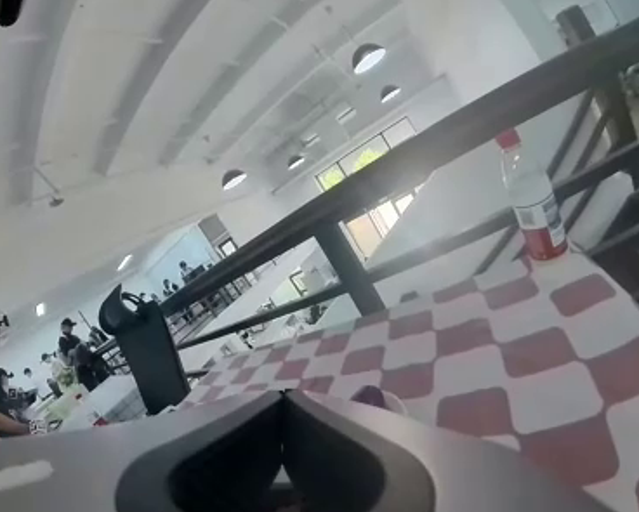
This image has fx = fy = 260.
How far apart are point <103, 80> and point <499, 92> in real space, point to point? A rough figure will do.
424 centimetres.
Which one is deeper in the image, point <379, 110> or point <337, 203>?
Point <379, 110>.
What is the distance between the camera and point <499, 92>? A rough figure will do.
42 centimetres.
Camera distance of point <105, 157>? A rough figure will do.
362 centimetres.
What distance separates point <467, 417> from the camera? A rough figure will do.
27 centimetres.
